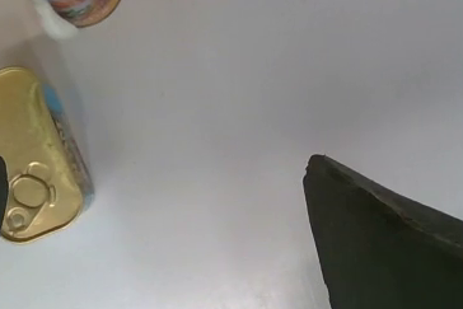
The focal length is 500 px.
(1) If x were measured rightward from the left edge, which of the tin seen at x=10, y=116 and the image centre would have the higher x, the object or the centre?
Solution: the centre
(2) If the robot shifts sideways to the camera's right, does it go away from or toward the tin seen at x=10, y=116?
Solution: away from
